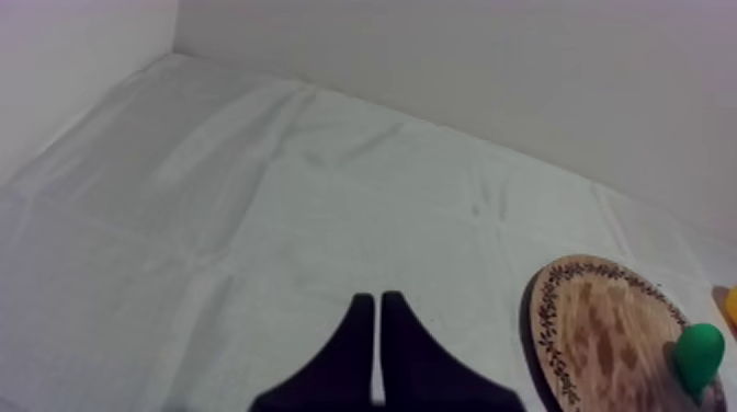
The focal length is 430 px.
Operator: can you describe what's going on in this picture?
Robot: a dark two-fingered gripper is pointing over a surface covered in wrinkled white cloth, with pale walls behind it. on the right there's a round brown board with a decorative dark border and a smooth green object on it. a bit of something yellow peeks in at the right edge.
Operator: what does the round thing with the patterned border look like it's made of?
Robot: it looks like it's made of wood.
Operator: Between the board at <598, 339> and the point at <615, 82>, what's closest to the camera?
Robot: the board at <598, 339>
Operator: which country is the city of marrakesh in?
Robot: morocco
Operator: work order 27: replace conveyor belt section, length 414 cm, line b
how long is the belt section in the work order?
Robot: the belt section is 414 cm long.
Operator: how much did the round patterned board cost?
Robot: can't tell from the photo
